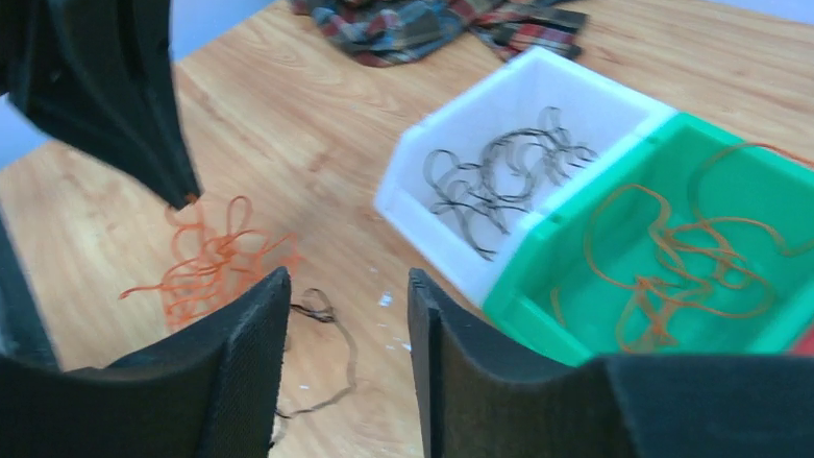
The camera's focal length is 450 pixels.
Which horizontal direction should the white plastic bin at <610, 115> be moved so that it is in the centre of the image, not off to one side?
Answer: left
in the photo, does the green plastic bin at <757, 187> have to go down or up to get to the white plastic bin at <610, 115>?
Answer: up
With the green plastic bin at <757, 187> held fixed, is a leftward move what the gripper needs to line up with it? (yes/no)
Answer: No.
Would the gripper fingertips undershoot the white plastic bin at <610, 115> given a forward move of 0.3m? (yes/no)
Answer: No.
